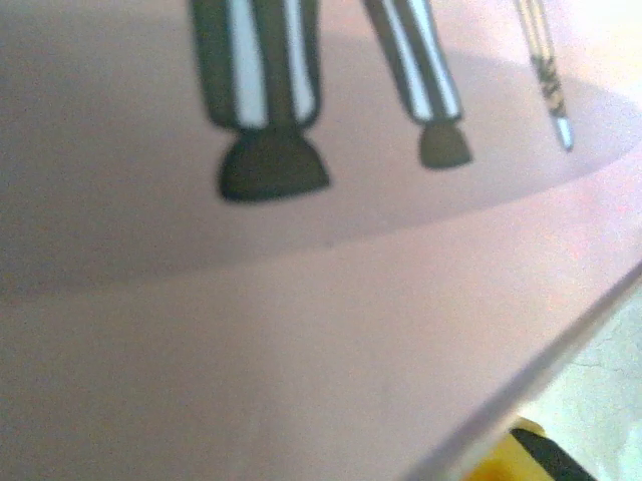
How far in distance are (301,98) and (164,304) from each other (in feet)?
0.273

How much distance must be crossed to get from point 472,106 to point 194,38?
0.495 ft

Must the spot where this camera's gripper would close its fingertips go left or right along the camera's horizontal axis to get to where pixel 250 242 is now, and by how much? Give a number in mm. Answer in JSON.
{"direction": "left", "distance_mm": 19}

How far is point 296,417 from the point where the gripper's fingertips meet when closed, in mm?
25

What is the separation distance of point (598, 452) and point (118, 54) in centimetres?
30.4

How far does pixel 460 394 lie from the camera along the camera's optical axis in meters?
0.161

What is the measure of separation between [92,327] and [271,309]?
0.148ft

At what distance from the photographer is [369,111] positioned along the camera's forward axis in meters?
0.158

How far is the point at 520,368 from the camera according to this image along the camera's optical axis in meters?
0.191

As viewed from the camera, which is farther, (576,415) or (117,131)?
(576,415)

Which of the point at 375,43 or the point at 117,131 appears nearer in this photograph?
the point at 117,131

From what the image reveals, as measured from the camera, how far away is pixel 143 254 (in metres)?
0.094

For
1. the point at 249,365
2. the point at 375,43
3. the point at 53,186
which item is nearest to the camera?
the point at 53,186

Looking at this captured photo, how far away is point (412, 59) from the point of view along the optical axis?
18.0cm

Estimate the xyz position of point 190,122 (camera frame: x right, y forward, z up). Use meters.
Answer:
(-0.034, 0.107, 0.033)

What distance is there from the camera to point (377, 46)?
16.6 centimetres

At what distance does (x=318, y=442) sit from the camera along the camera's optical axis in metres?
0.115

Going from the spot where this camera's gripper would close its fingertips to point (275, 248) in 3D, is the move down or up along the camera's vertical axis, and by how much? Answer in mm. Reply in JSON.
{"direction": "up", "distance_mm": 33}

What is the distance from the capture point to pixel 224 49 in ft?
0.385

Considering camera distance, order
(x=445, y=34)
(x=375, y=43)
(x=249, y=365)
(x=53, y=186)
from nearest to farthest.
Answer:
(x=53, y=186), (x=249, y=365), (x=375, y=43), (x=445, y=34)

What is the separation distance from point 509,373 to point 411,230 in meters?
0.089

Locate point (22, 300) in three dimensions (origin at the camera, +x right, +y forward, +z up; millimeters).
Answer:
(-59, 79, -12)

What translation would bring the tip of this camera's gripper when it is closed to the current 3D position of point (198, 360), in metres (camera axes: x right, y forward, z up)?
(-0.030, 0.005, 0.006)

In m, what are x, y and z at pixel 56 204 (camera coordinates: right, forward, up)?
(-0.056, 0.085, 0.008)

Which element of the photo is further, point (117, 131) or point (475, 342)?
point (475, 342)

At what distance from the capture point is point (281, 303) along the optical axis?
0.115 metres

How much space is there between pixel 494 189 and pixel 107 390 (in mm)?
193
